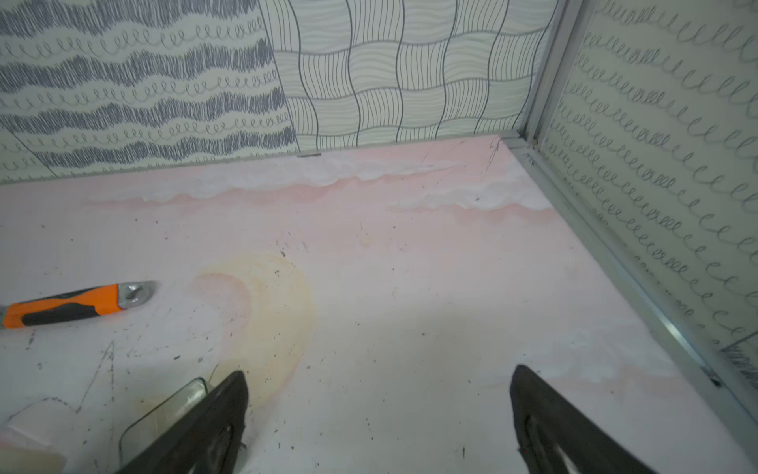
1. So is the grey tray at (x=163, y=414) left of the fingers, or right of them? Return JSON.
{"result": "left"}
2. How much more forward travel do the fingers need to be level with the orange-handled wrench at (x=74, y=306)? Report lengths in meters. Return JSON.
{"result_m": 0.121}
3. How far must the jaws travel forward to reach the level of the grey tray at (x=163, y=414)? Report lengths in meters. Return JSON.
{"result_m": 0.051}
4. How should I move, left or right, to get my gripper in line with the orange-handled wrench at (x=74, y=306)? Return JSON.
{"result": "left"}
